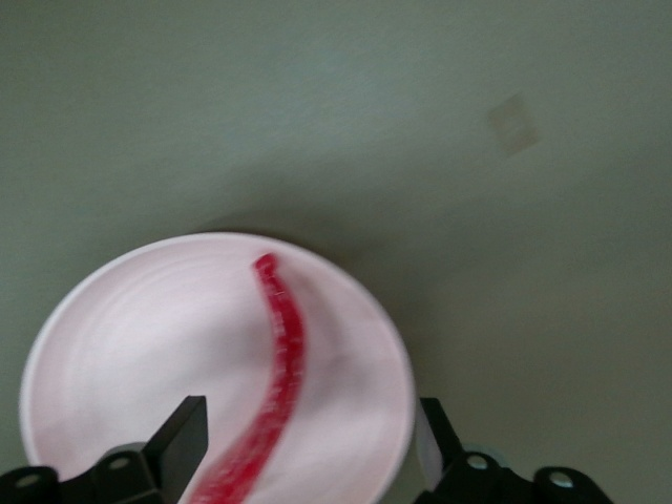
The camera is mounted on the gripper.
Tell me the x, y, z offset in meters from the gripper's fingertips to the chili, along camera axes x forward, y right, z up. (0.064, -0.022, 0.006)
